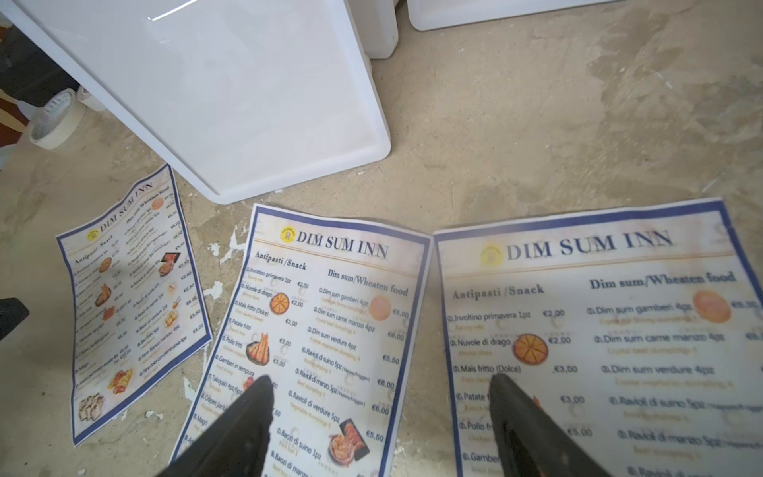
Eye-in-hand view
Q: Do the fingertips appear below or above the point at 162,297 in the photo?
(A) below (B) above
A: A
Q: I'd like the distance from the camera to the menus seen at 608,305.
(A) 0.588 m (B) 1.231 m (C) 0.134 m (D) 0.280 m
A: C
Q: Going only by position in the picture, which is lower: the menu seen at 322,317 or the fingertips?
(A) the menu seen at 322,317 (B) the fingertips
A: B
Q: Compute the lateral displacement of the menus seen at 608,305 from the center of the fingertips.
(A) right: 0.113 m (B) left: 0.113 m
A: A
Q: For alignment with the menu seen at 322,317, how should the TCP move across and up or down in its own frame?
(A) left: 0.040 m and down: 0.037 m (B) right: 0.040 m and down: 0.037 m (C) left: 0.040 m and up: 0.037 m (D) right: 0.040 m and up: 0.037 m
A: A
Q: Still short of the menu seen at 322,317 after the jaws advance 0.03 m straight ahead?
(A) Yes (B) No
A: A
